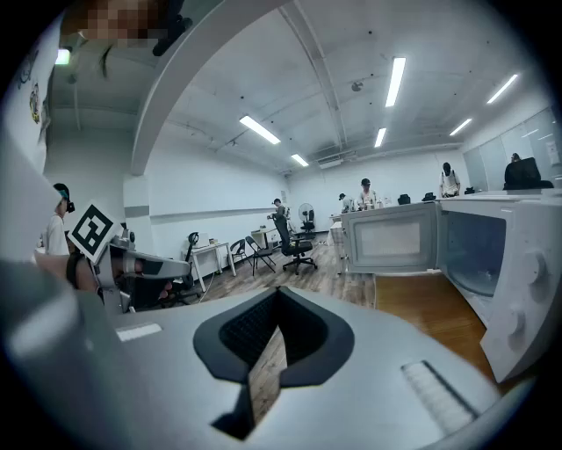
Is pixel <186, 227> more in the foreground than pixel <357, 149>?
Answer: Yes
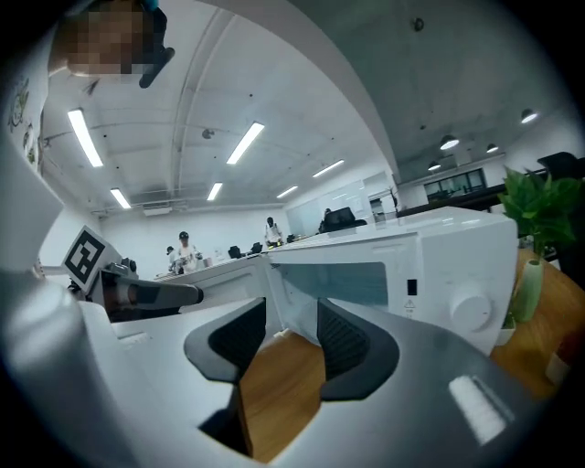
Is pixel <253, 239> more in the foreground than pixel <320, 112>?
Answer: No
